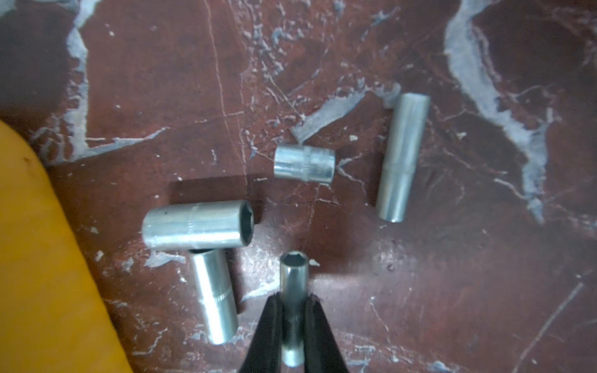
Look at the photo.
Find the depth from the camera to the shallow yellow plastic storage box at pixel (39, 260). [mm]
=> approx. 98 mm
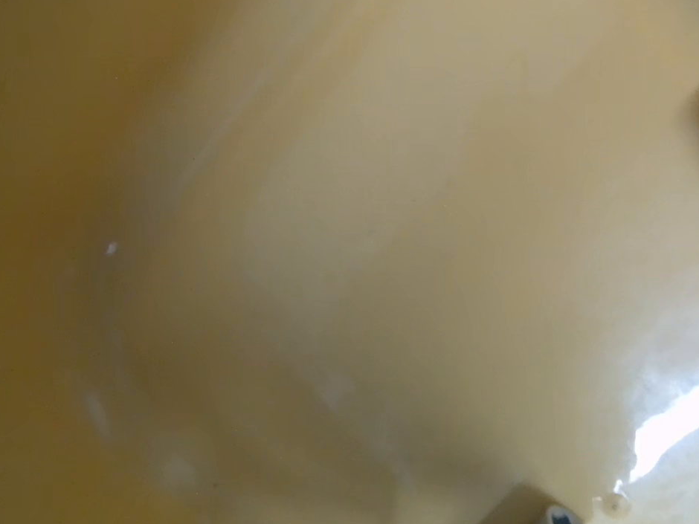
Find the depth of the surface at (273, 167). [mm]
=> approx. 101 mm
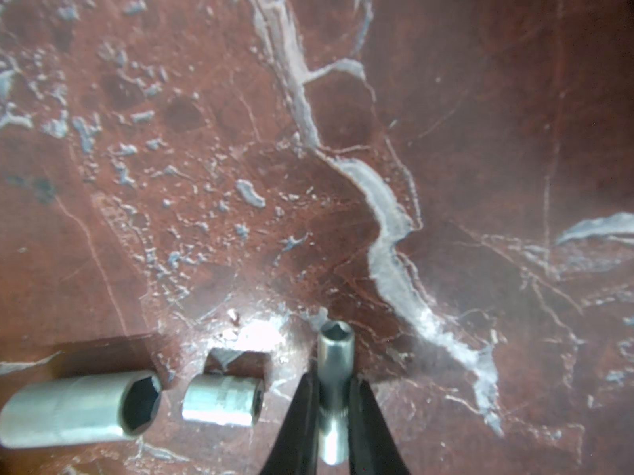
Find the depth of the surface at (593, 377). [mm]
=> approx. 89 mm
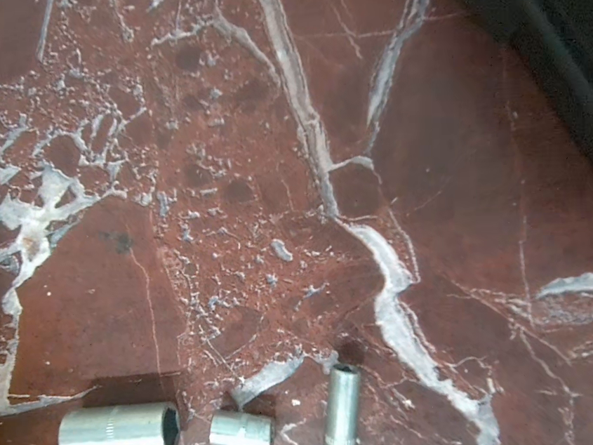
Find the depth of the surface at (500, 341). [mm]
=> approx. 178 mm
